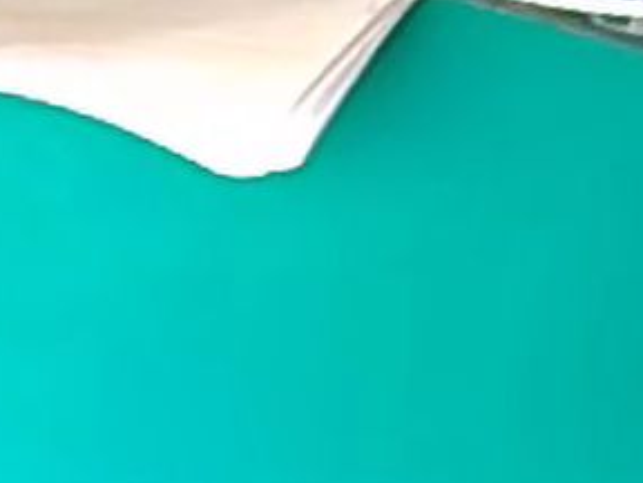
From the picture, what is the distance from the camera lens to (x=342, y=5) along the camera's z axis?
1.427 ft

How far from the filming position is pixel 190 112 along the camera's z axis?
15.88 inches

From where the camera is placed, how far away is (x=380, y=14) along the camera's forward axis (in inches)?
16.75

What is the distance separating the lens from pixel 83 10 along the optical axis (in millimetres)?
458

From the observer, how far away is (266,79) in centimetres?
40.4

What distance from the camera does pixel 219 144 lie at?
40.1 centimetres

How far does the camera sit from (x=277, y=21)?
43.2 cm

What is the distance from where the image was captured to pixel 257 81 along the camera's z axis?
1.324ft

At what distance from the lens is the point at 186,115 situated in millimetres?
403
